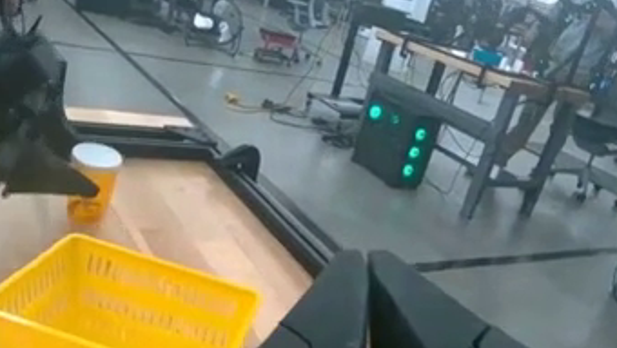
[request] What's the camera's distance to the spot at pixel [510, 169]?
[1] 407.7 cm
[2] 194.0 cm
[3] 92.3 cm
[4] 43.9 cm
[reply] 1
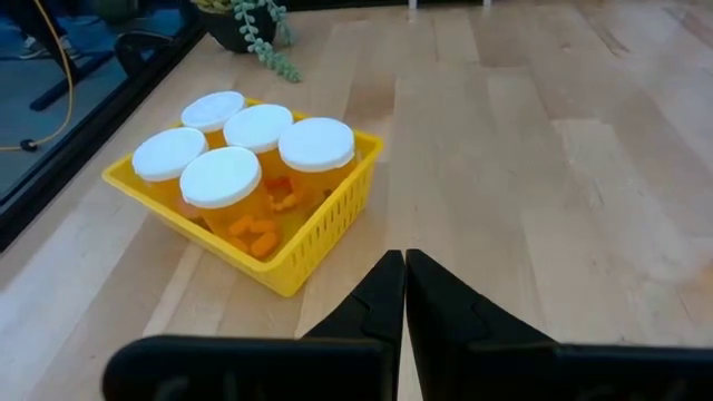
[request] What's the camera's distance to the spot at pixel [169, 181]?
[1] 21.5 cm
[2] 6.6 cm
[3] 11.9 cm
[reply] 1
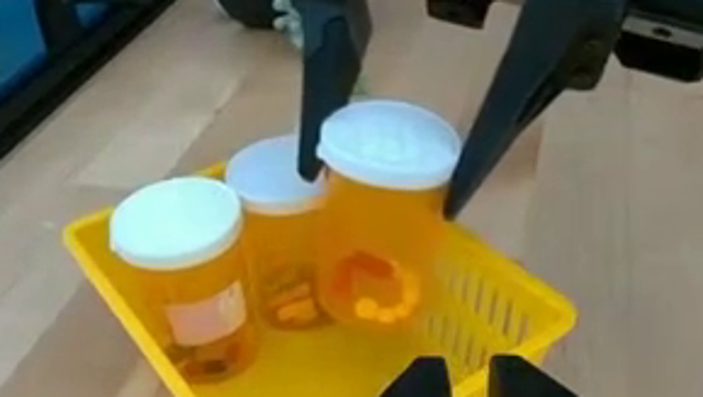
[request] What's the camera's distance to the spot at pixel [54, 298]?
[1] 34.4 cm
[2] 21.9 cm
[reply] 1
